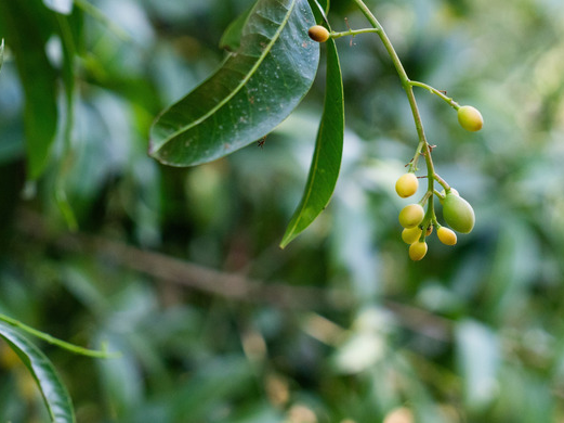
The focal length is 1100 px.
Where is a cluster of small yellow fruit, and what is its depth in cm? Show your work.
Pixel: (449, 204)
Endpoints: (414, 260), (474, 107)
Apparent size = sqrt((474 - 414)**2 + (260 - 107)**2) = 164 px
True size ~ 7.8 cm
Depth = focal length * true size / apparent size = 1100 * 7.8 / 164 = 52.3 cm
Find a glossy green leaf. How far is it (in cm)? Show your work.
Pixel: (324, 152)
Endpoints: (285, 245), (332, 39)
Apparent size = sqrt((332 - 285)**2 + (245 - 39)**2) = 211 px
True size ~ 10.6 cm
Depth = focal length * true size / apparent size = 1100 * 10.6 / 211 = 55.3 cm
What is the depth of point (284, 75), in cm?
52.6
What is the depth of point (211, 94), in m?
0.529
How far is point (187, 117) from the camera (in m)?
0.528
